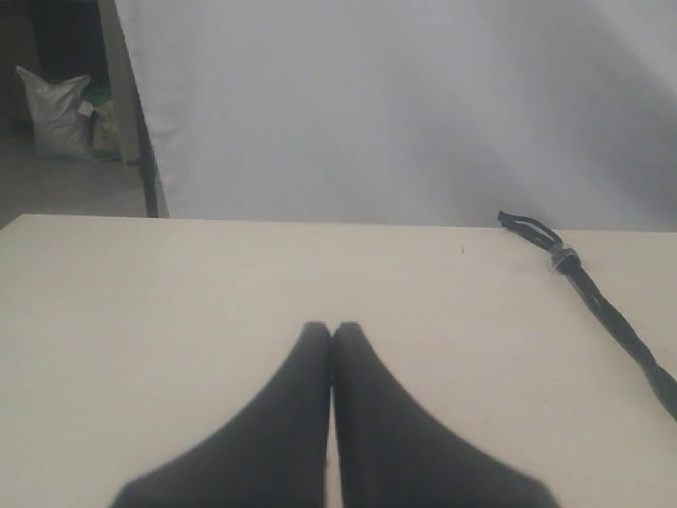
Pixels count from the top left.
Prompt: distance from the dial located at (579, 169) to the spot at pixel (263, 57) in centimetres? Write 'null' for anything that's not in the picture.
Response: null

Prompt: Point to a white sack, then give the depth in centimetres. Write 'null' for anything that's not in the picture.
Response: (58, 111), 271.3cm

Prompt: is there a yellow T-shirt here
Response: nope

